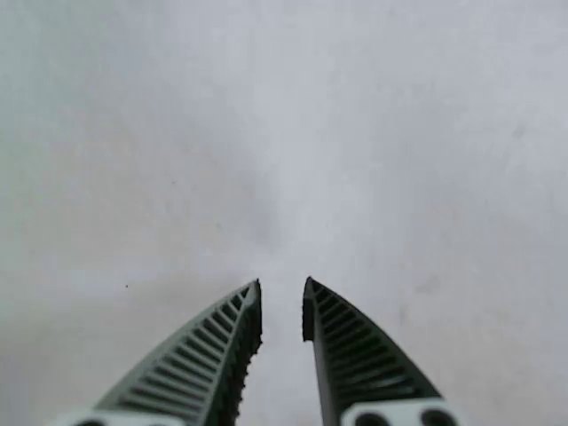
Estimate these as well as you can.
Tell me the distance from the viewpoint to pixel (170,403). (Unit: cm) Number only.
8.3
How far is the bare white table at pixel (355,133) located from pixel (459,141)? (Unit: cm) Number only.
3.9
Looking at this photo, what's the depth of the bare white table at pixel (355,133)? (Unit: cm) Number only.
14.8
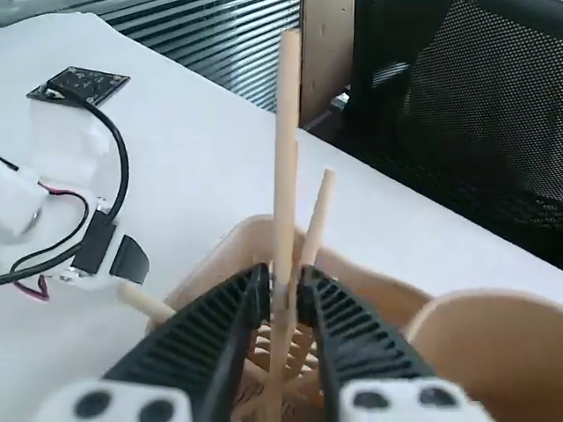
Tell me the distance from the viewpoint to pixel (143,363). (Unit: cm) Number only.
8.5
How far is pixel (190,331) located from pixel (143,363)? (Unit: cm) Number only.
1.4
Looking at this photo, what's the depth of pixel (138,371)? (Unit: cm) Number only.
8.3
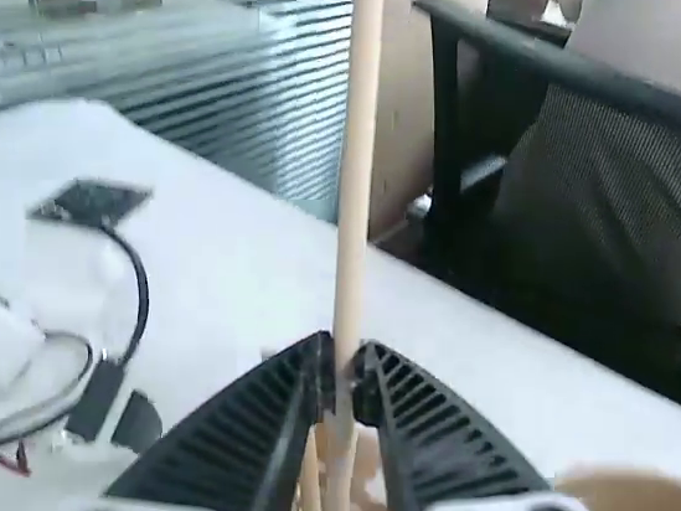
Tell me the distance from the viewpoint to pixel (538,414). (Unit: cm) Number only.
36.0
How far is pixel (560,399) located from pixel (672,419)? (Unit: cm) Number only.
7.8
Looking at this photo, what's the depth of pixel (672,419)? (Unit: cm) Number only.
36.9
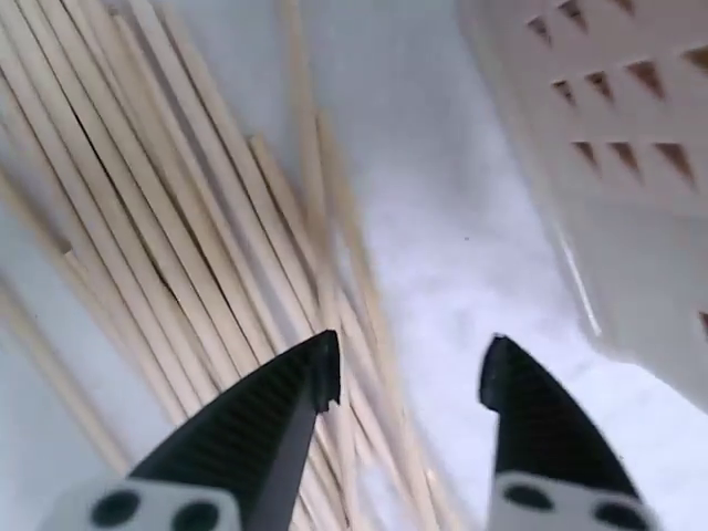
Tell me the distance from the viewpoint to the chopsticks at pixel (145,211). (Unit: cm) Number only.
15.0
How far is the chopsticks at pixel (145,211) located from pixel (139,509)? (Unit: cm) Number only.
10.0
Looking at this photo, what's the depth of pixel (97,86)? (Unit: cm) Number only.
14.0
